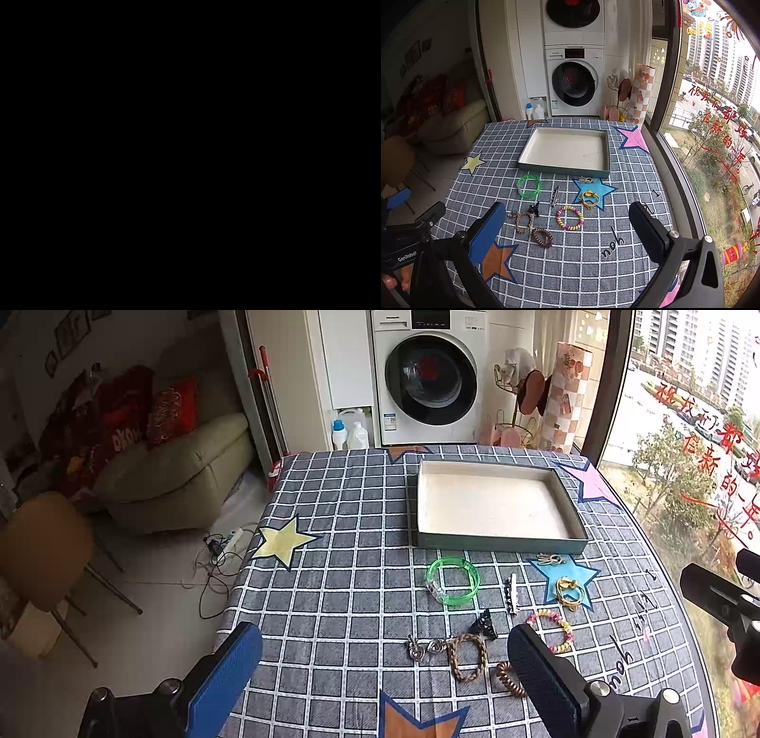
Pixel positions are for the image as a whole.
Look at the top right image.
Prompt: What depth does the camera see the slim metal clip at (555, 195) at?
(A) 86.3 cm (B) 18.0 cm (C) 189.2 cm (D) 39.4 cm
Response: (D)

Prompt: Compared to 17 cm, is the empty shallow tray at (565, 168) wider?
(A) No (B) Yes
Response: (B)

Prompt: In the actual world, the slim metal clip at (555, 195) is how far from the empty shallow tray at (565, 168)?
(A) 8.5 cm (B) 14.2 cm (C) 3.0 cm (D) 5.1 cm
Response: (A)

